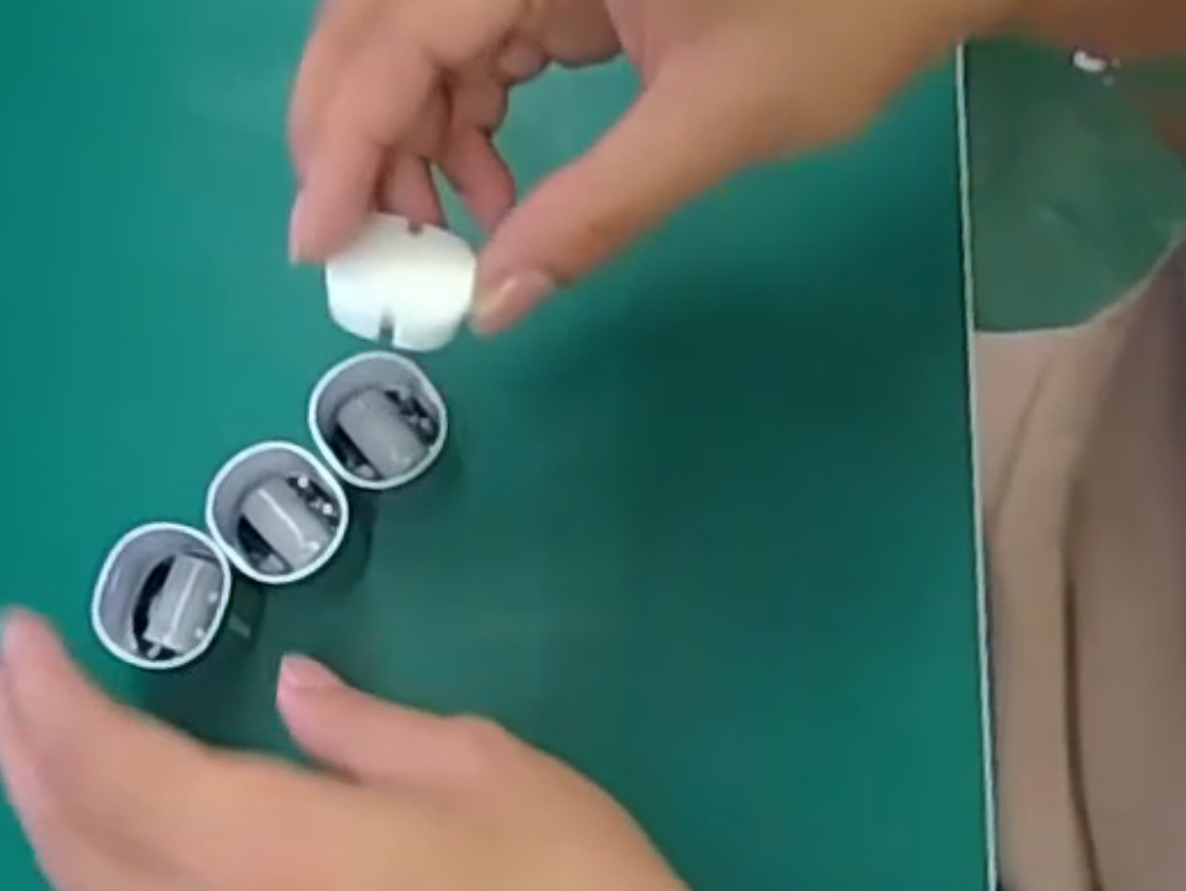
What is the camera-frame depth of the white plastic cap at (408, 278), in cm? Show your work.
Edges: (323, 284), (475, 284)
Real span parallel to the image plane ≈ 2.8 cm
Span in the image = 475 - 323 = 152 px
Focal length ≈ 1430 px
Distance = focal length * real span / span in the image = 1430 * 2.8 / 152 = 26.3 cm
